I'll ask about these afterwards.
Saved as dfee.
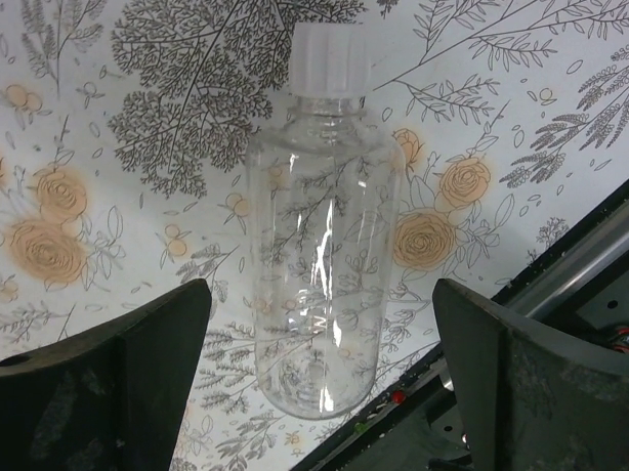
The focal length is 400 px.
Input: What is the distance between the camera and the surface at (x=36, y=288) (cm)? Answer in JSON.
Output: {"result_cm": 25.0}
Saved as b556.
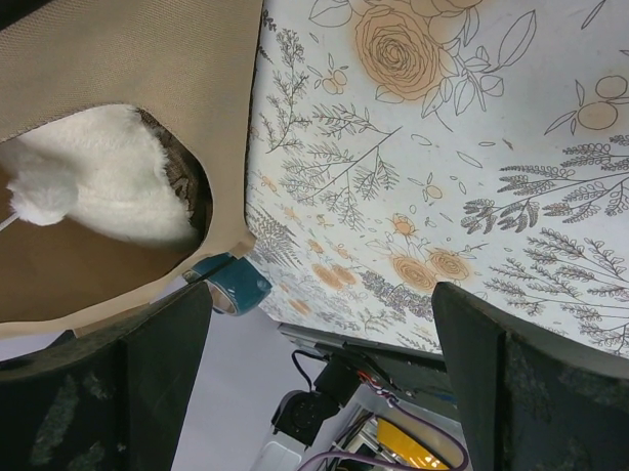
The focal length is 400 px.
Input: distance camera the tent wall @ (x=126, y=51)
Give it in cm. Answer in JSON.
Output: {"result_cm": 15.1}
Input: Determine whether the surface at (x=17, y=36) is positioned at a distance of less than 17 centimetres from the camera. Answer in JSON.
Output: {"result": true}
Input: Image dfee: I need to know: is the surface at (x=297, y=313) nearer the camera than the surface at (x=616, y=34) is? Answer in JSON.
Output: {"result": false}
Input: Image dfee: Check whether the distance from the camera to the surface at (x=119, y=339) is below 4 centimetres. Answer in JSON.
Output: {"result": false}
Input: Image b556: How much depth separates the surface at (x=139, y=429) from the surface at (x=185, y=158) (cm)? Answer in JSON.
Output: {"result_cm": 25.2}
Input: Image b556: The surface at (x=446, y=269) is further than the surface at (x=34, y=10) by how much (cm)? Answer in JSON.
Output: {"result_cm": 14.8}
